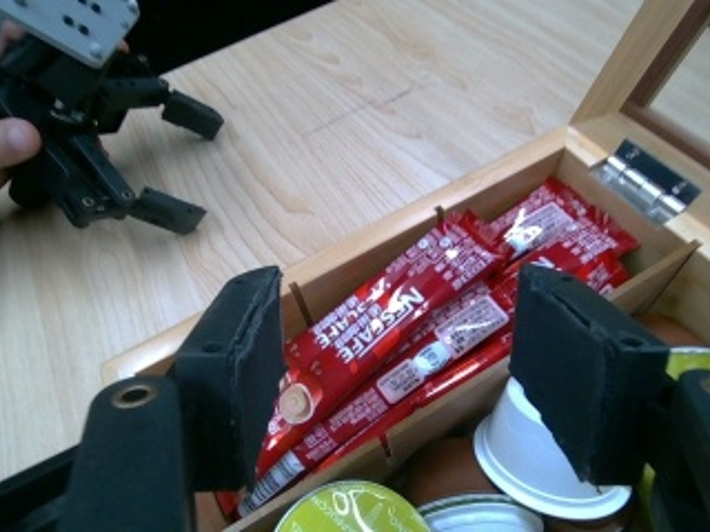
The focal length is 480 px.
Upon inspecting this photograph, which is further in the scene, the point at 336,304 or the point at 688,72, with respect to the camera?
the point at 688,72

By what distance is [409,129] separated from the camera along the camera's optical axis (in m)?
0.344

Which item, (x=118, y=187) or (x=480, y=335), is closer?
(x=480, y=335)

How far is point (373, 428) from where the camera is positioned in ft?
0.587

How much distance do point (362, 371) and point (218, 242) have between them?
0.166 meters

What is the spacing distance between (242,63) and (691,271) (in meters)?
0.372

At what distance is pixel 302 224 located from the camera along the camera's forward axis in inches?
12.11

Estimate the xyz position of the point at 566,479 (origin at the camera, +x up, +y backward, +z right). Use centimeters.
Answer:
(-6.8, -15.1, 6.7)

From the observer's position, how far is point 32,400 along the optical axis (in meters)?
0.262

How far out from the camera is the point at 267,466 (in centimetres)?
18.4

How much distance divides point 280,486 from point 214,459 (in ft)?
0.425

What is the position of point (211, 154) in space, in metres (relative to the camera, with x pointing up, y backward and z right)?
(0.083, -0.357, -0.106)

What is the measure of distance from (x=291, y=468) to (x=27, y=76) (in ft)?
0.775

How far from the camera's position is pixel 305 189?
0.325 m

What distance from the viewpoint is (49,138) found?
26.5cm

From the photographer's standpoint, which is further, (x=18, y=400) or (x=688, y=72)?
(x=688, y=72)

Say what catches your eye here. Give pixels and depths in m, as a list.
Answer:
- red sachets [422,304]: 0.180 m

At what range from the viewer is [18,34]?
249mm
